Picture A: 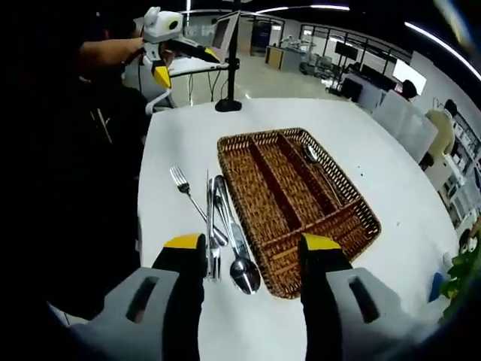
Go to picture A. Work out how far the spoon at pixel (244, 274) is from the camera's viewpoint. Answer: approx. 21.3 centimeters
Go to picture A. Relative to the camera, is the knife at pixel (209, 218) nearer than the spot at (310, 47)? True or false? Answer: true
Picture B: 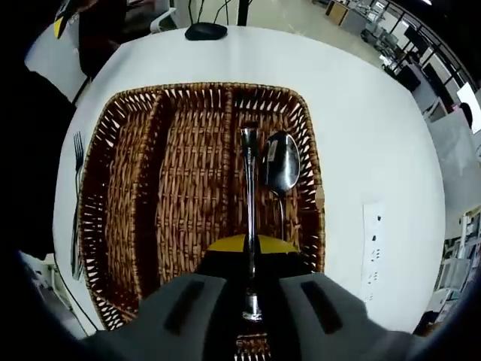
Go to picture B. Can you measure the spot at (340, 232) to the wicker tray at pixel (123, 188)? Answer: approx. 27.7 centimeters
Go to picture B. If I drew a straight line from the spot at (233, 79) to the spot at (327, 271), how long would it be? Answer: approx. 30.4 centimeters
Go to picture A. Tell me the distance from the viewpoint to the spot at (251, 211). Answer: approx. 29.8 centimeters
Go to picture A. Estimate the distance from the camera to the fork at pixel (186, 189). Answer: approx. 31.6 centimeters
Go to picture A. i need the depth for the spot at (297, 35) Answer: approx. 402.1 centimeters
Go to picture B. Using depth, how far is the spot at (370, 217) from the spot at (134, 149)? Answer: approx. 34.6 centimeters
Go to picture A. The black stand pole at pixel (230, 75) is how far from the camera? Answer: approx. 71.2 centimeters
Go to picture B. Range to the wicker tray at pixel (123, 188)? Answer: approx. 14.9 centimeters
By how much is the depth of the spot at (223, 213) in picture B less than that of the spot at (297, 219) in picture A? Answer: 12.9 centimeters
